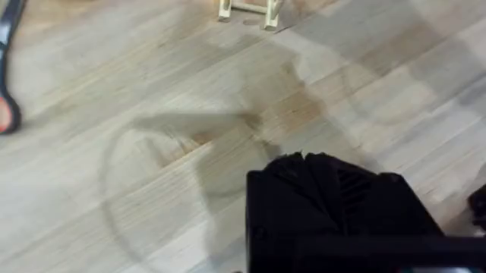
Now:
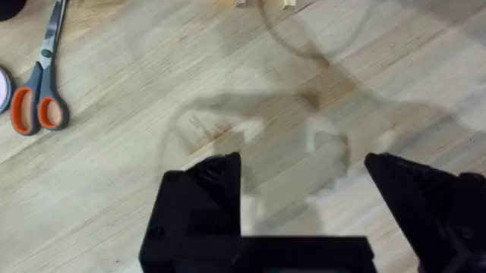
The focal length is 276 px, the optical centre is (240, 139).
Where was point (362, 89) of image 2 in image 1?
[333, 111]
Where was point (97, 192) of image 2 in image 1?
[49, 208]
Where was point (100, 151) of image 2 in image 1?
[56, 160]
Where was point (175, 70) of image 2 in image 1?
[151, 78]
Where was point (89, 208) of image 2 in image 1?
[36, 226]
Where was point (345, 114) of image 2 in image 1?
[318, 133]
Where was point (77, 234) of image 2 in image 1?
[17, 258]
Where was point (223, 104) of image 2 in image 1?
[200, 116]
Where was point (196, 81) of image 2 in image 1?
[173, 90]
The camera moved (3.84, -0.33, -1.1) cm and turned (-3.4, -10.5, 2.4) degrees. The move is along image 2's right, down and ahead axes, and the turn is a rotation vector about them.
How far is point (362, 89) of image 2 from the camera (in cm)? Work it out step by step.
Same point in image 1: (333, 111)
Lens distortion: small
Corrected for the turn = (333, 111) rotated by (3.4, 10.5, -2.4) degrees = (393, 86)
Shift in x = 393 - 362 = 31 px
Pixels from centre = 393 - 240 = 153 px
Depth = (focal length · move right - pixels from centre · move ahead) / shift = (276 · 3.84 - 153 · (-1.1)) / 31 = (1059.84 - (-168.3)) / 31 = 1228.14 / 31 = 39.6 cm
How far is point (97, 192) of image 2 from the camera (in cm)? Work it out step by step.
Same point in image 1: (49, 208)
Lens distortion: small
Corrected for the turn = (49, 208) rotated by (3.4, 10.5, -2.4) degrees = (120, 191)
Shift in x = 120 - 97 = 23 px
Pixels from centre = 120 - 240 = -120 px
Depth = (focal length · move right - pixels from centre · move ahead) / shift = (276 · 3.84 - (-120) · (-1.1)) / 23 = (1059.84 - 132) / 23 = 927.84 / 23 = 40.3 cm
